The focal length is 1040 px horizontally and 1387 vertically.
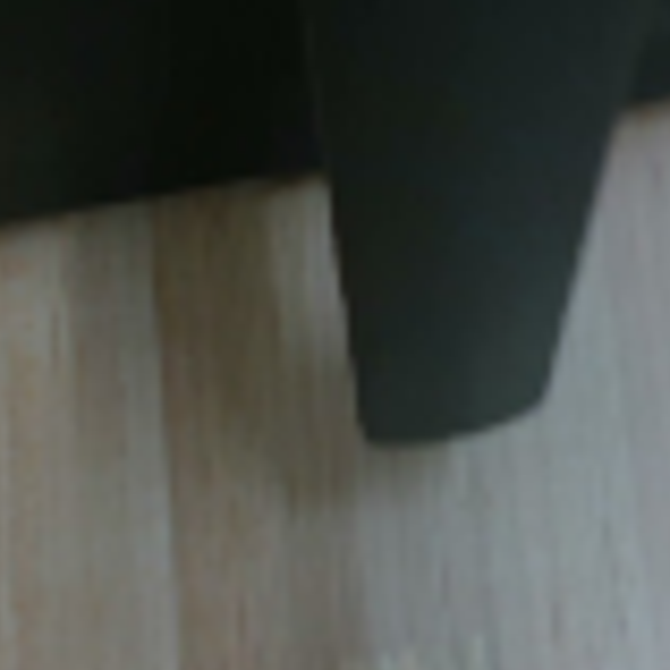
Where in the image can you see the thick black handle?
(462, 156)

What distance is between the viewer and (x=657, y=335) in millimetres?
216

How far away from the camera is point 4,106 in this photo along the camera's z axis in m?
0.195

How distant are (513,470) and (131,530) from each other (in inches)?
3.09

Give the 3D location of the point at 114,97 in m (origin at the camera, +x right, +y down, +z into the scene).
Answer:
(-0.040, -0.032, 0.196)

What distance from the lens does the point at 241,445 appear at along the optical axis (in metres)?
0.218

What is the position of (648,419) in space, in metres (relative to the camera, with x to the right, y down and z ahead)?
(0.065, 0.013, 0.212)

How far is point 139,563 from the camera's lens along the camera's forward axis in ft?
0.705

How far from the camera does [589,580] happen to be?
20.7cm

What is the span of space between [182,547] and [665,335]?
10.5 centimetres

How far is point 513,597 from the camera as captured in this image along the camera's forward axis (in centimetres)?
20.7

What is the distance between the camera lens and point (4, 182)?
21.3 cm

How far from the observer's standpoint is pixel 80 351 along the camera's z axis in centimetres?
22.5

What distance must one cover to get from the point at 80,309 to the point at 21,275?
14 millimetres
